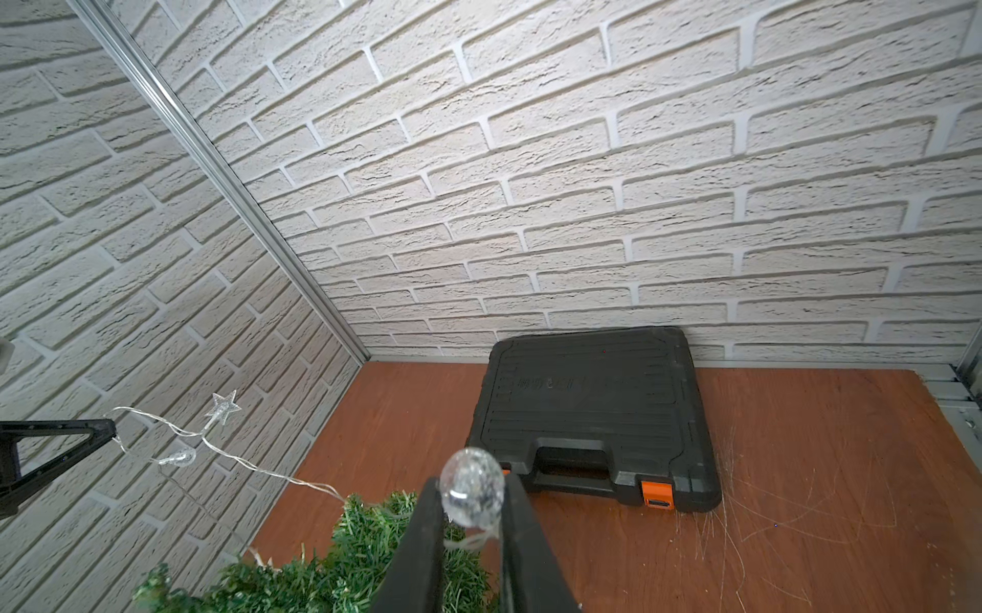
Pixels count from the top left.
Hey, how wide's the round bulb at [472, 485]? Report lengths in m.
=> 0.018 m
